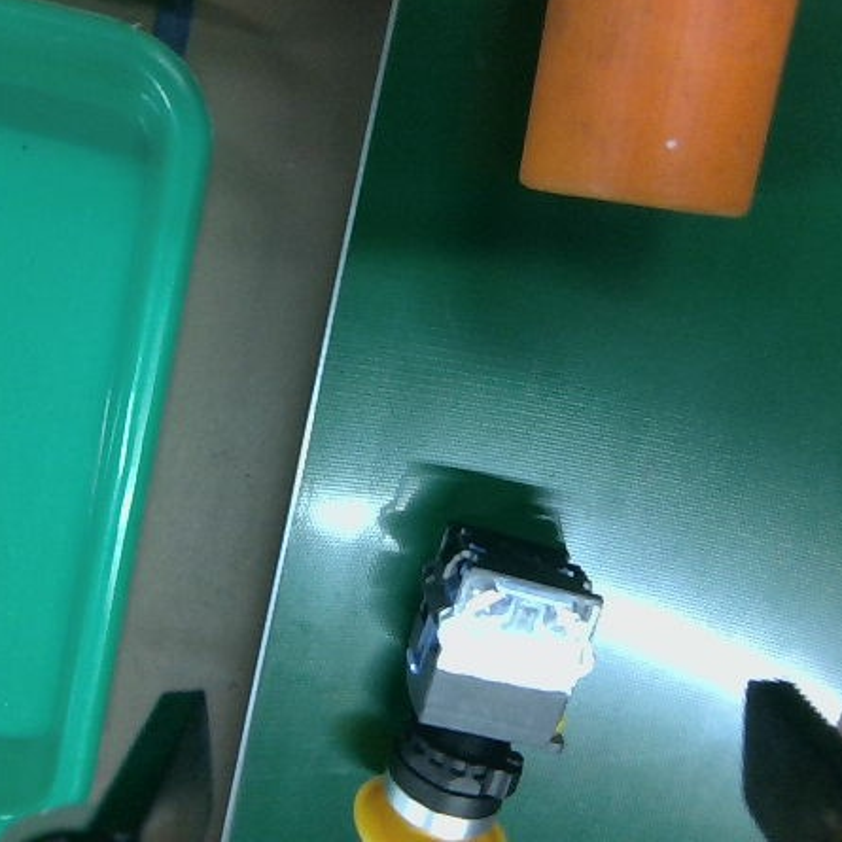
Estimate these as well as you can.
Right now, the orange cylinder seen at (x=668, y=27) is 125 millimetres from the gripper tips.
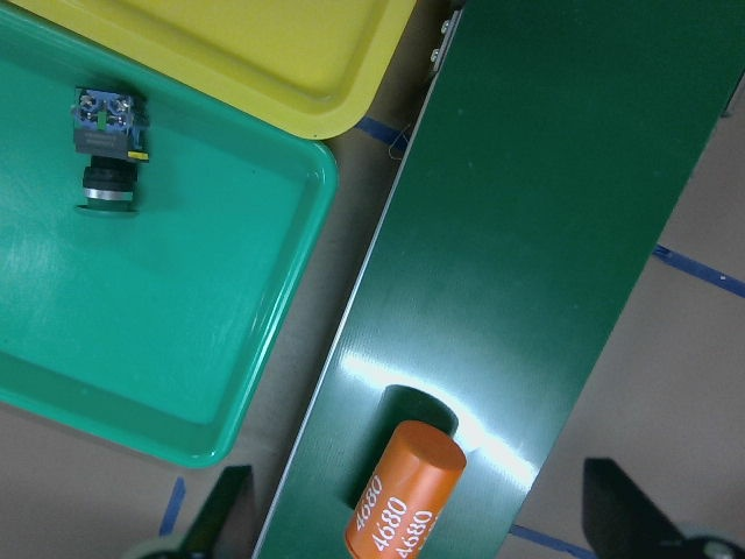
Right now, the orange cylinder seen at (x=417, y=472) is 147 millimetres from the gripper tips.
